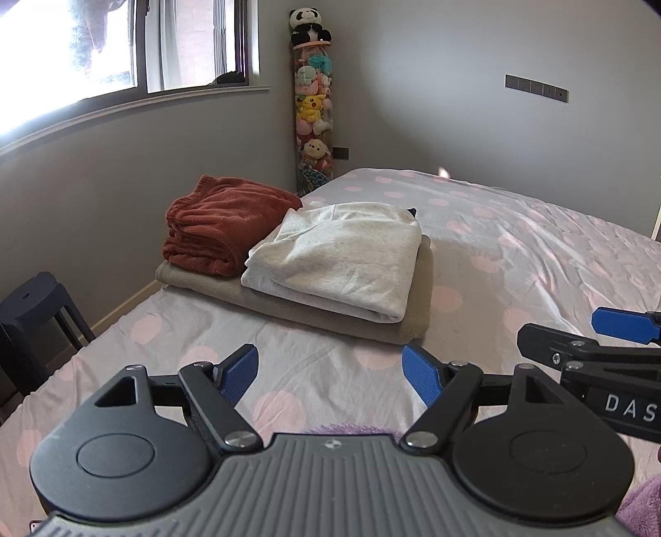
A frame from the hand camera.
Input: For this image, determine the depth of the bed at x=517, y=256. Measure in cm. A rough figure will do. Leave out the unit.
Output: 65
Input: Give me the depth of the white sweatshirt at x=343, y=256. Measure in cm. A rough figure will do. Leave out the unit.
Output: 42
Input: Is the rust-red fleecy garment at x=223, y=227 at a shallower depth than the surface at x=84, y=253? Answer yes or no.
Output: Yes.
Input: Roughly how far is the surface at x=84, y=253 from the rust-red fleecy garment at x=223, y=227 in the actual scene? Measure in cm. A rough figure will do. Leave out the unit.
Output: 94
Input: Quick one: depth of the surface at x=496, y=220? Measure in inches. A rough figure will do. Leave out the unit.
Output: 32
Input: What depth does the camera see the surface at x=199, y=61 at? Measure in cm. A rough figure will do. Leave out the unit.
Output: 205
